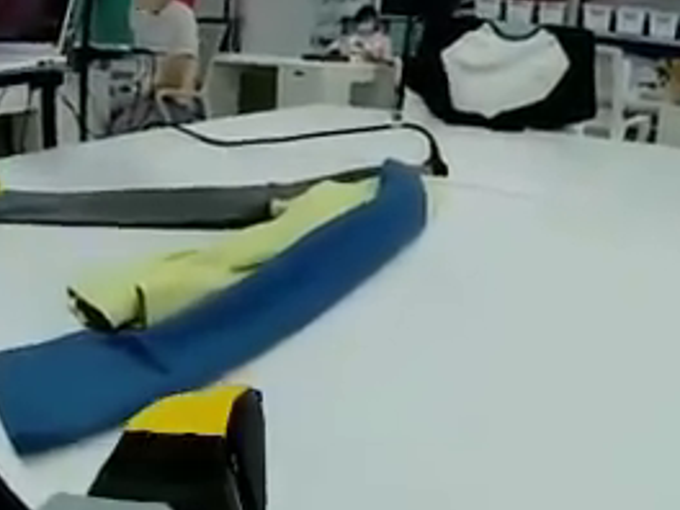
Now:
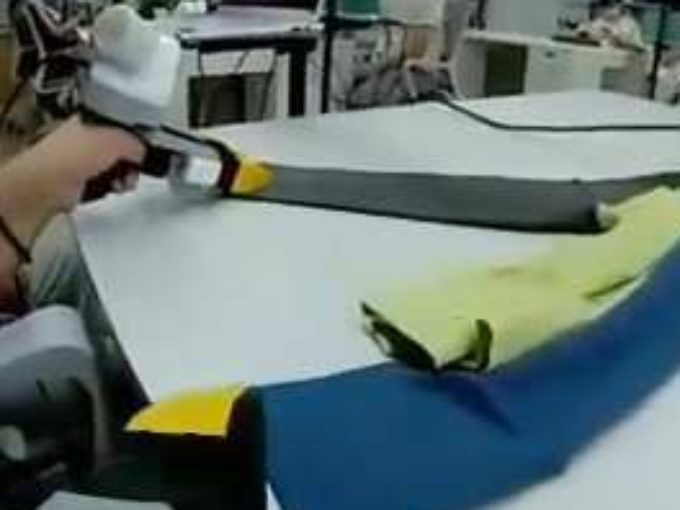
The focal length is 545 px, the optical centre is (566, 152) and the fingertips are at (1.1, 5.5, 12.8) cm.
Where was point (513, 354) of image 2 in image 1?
[167, 313]
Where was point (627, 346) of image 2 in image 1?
[264, 305]
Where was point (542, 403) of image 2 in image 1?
[192, 349]
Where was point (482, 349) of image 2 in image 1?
[141, 310]
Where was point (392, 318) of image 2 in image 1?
[85, 294]
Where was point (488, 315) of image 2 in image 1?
[144, 283]
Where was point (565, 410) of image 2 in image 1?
[209, 354]
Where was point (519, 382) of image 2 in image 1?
[175, 336]
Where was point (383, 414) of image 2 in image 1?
[77, 365]
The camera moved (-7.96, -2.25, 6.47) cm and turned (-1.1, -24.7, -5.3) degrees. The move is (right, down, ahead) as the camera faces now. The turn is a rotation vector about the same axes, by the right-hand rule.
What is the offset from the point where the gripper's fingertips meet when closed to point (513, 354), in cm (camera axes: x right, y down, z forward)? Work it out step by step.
Same point in image 1: (167, 313)
Lens distortion: too large to triangulate
Depth ≈ 22.3 cm
Right of the camera ≈ -2.3 cm
Down from the camera ≈ 8.7 cm
From the fingertips = (right, down, depth) − fingertips = (-2.3, 8.7, 22.3) − (1.1, 5.5, 12.8) = (-3.4, 3.2, 9.5) cm
Between the fingers? no
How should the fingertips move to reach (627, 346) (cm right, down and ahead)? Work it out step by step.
Same point in image 1: (264, 305)
Lens distortion: too large to triangulate
Depth ≈ 23.9 cm
Right of the camera ≈ 2.8 cm
Down from the camera ≈ 9.0 cm
From the fingertips = (right, down, depth) − fingertips = (2.8, 9.0, 23.9) − (1.1, 5.5, 12.8) = (1.7, 3.5, 11.1) cm
Between the fingers? no
